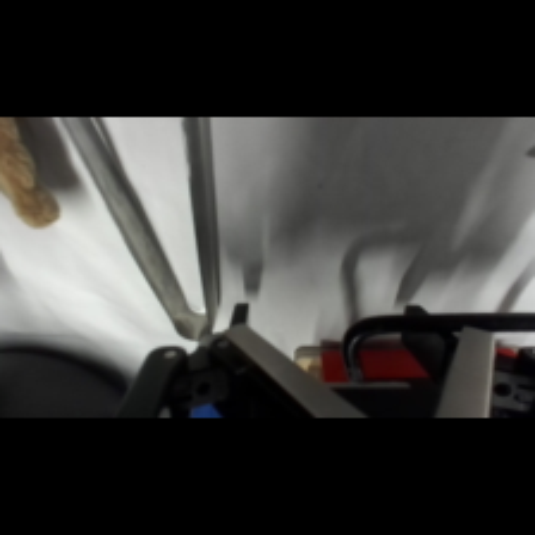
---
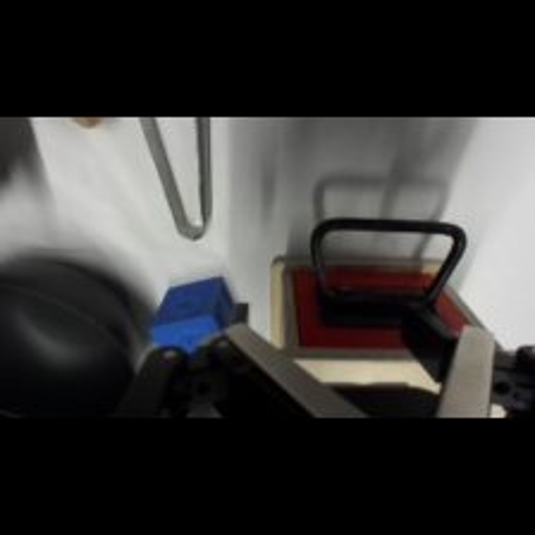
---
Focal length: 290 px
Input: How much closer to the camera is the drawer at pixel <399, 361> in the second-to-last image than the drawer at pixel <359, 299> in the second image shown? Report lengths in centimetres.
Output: 3.3
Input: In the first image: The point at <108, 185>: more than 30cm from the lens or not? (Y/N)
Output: N.
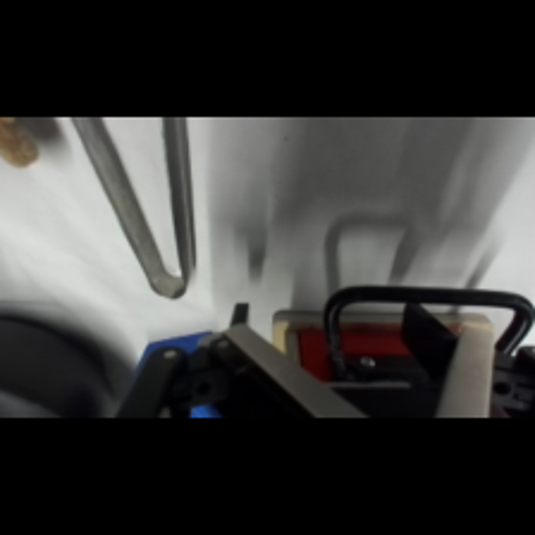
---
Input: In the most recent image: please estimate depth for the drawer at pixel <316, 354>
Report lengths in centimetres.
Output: 18.2
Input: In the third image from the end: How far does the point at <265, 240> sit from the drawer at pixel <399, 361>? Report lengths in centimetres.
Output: 10.7
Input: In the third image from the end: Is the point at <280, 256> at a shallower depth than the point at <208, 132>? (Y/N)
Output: N.
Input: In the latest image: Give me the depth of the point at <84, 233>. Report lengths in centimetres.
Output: 17.2
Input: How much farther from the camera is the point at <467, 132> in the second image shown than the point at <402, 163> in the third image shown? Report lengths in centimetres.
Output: 4.9
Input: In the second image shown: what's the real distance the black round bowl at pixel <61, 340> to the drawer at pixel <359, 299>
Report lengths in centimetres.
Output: 30.3
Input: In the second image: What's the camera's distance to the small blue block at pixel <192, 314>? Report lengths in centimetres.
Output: 23.2
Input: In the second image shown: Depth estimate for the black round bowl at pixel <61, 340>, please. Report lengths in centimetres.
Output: 30.3
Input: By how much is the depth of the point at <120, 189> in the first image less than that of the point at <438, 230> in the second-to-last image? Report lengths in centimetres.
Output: 5.7
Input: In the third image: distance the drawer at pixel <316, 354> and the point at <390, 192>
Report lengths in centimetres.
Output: 10.5
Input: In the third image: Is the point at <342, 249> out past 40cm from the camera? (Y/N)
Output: N.
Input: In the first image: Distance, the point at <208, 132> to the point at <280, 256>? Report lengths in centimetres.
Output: 6.6
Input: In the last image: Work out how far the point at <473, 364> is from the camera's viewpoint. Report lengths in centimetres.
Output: 8.7
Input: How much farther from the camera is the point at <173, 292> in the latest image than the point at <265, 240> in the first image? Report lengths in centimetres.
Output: 3.6
